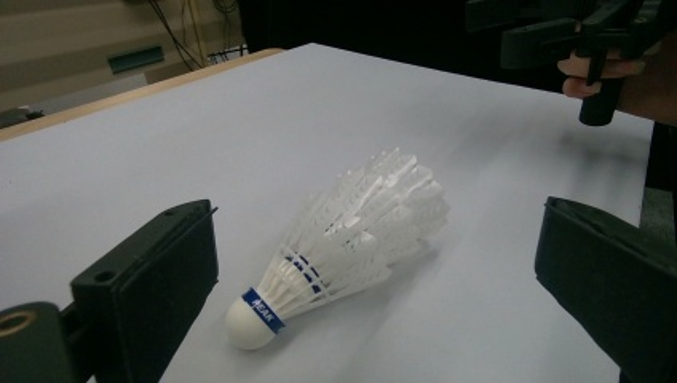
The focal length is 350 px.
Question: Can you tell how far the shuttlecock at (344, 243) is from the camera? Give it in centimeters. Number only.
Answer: 17.2

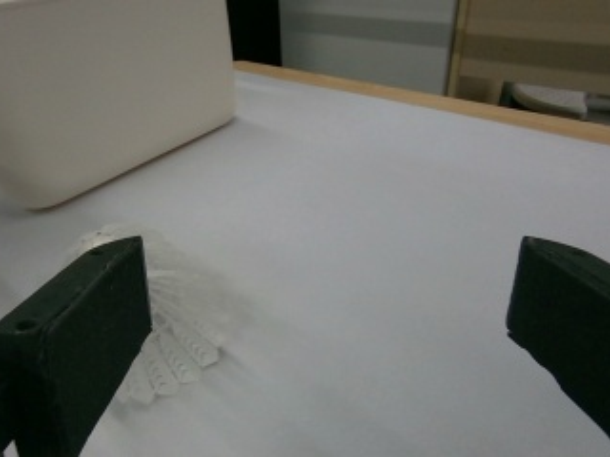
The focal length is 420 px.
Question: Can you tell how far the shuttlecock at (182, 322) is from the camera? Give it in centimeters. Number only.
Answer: 22.6

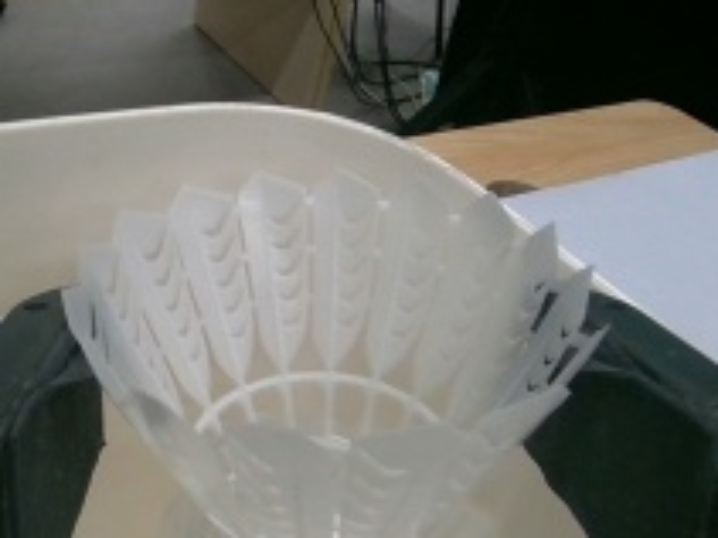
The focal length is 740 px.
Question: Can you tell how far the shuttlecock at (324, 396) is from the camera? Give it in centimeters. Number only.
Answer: 12.7

